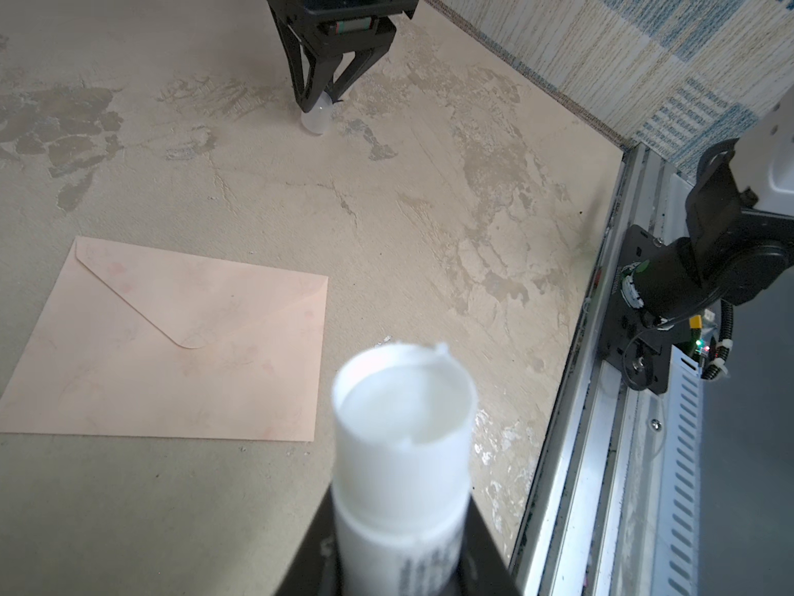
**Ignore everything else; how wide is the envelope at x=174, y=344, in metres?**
0.113 m

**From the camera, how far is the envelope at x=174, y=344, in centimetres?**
21.5 cm

